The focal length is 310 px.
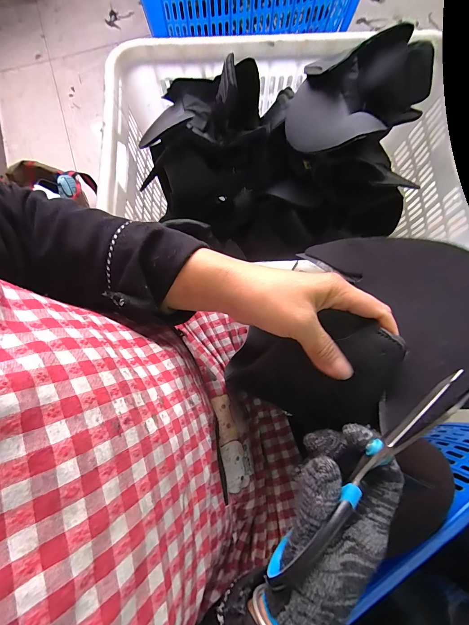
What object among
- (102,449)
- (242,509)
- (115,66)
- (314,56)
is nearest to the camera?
(102,449)

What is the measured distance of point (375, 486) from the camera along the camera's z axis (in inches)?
8.85

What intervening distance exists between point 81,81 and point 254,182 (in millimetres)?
816

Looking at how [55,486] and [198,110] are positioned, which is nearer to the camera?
[55,486]

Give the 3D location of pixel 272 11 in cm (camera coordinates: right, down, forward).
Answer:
(11.4, -91.4, 93.1)

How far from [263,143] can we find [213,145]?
4.35 inches

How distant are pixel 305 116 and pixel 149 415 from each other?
2.243 ft

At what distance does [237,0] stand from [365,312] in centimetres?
111.5

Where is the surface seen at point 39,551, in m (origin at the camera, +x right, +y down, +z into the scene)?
(-0.079, 0.097, 0.124)

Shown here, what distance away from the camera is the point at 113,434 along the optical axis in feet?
0.54

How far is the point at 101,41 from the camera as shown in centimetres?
113.9

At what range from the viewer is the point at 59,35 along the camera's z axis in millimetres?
1155

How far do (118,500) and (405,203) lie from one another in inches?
36.71

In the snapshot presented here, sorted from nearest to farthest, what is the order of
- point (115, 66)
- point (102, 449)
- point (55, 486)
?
point (55, 486) → point (102, 449) → point (115, 66)

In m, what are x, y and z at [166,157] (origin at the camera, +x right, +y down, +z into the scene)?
(-0.138, -0.317, 0.626)

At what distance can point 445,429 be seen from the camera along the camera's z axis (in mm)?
712

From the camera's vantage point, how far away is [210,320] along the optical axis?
39.9cm

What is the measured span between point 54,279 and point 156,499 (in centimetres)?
19.0

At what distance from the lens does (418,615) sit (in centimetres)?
56.6

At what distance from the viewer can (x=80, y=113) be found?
1.08 meters

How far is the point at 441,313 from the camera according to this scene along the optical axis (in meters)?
0.28

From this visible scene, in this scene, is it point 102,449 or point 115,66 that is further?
point 115,66

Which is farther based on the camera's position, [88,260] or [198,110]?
[198,110]
